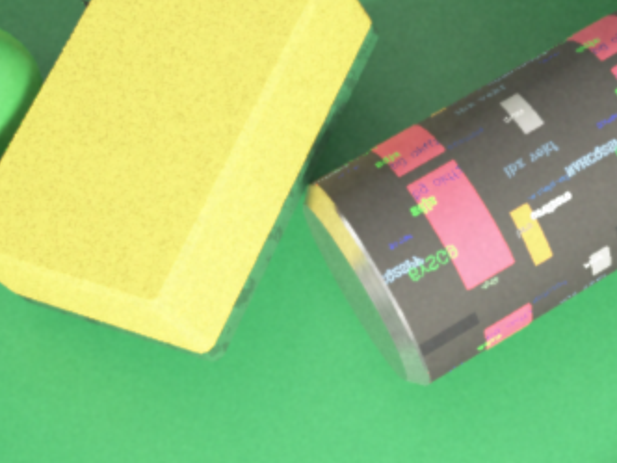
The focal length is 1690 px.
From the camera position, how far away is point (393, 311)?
1.489ft

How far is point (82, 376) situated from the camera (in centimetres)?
51.4

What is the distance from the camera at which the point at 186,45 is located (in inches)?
18.95

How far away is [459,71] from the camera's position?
53.5 cm

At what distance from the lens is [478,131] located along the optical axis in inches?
18.31

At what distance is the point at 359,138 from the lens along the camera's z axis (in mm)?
530

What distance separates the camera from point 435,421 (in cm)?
50.8

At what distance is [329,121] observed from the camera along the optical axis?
0.493m
